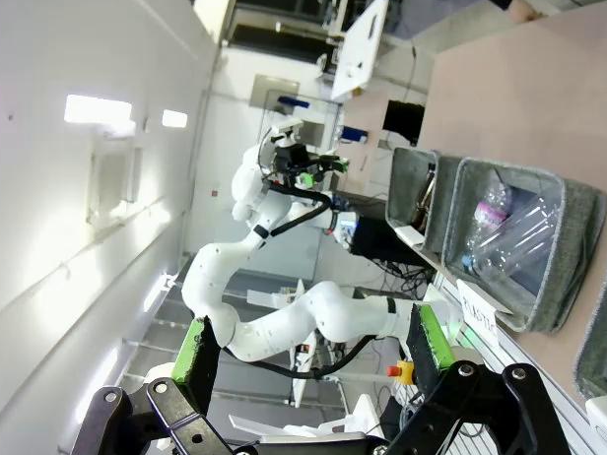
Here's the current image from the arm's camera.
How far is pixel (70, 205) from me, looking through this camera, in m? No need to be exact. 2.04 metres
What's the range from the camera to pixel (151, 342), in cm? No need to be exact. 319 centimetres
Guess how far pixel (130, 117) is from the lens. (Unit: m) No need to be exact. 2.73 metres
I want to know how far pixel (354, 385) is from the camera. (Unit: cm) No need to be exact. 310 centimetres
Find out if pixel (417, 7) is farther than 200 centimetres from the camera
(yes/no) Yes
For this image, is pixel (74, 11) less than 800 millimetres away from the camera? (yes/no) No
